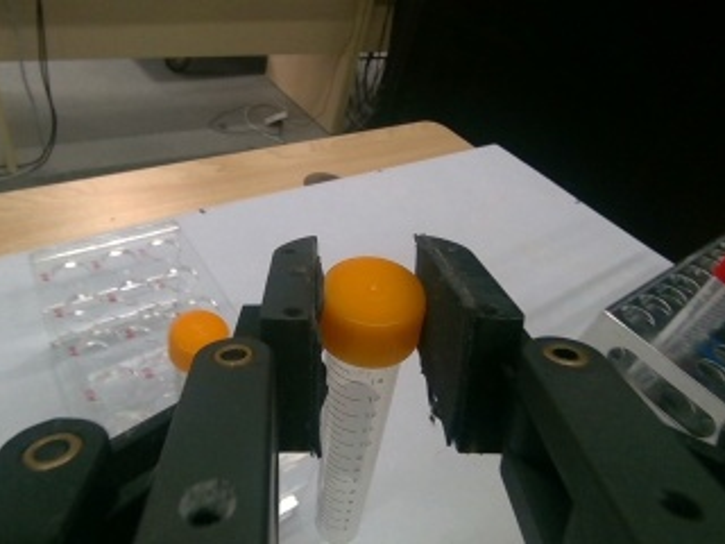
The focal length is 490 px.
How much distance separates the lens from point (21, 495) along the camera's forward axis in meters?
0.048

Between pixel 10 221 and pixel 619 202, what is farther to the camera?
pixel 619 202

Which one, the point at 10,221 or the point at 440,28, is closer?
the point at 10,221

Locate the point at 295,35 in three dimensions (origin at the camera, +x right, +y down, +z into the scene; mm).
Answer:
(-229, -802, 1647)

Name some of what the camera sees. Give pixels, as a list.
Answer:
- orange-capped clear tube [374, 298]

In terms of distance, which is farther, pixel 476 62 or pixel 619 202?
pixel 476 62

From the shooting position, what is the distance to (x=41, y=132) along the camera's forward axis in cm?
152.6

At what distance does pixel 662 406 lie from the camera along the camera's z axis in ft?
0.998

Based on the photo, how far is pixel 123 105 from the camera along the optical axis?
180.6 centimetres

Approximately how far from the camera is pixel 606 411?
62 mm

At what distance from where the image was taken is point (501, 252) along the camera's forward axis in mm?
466

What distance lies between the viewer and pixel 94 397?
0.190 meters

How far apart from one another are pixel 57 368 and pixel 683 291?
1.315 ft

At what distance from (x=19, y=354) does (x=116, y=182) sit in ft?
0.697

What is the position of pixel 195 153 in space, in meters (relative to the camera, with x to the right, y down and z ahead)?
(-0.587, -0.418, 1.680)

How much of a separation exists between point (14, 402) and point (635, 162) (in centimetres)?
110.1

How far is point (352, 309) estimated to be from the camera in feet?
0.311

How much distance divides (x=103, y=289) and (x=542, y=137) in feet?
3.709
